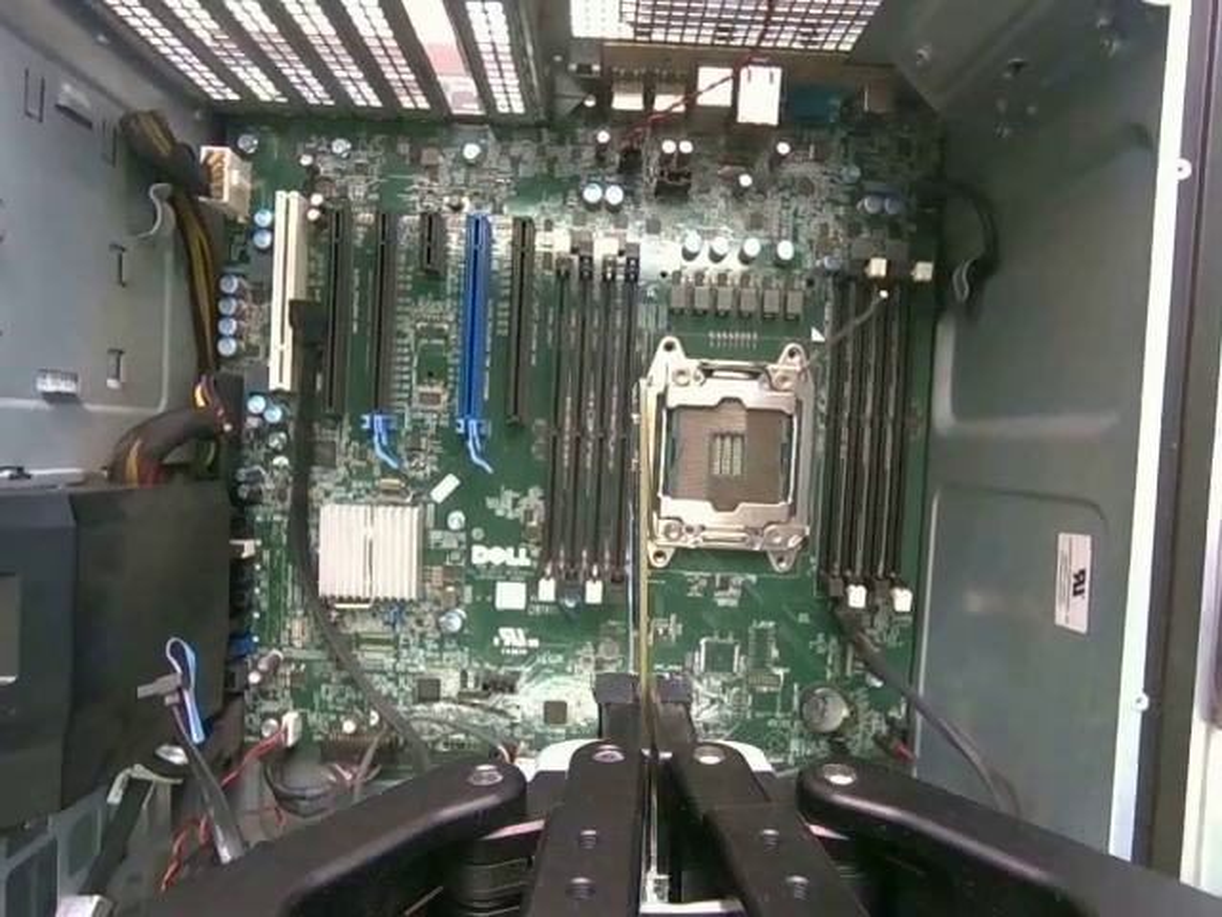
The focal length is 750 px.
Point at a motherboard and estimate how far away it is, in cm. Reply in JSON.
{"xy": [617, 444], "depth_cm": 33.8}
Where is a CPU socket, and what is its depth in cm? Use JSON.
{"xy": [728, 421], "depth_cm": 33.7}
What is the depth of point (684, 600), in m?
0.343
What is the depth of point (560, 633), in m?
0.343
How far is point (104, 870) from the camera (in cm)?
27.8
